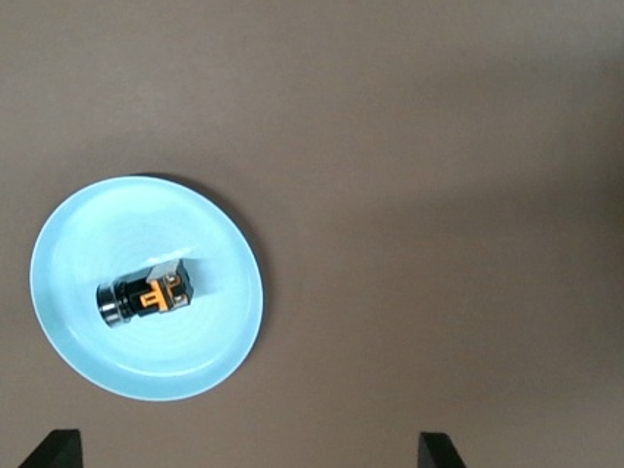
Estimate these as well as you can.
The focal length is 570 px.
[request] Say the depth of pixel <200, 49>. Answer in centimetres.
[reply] 40.2 centimetres
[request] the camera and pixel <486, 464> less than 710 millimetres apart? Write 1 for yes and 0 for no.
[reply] 1
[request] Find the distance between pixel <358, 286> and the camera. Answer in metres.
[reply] 0.443 metres
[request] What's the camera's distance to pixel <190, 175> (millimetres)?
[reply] 427 millimetres
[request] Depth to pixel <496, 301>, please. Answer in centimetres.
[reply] 44.1 centimetres
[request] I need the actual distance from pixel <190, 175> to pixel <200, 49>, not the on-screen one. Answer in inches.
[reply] 3.6 inches
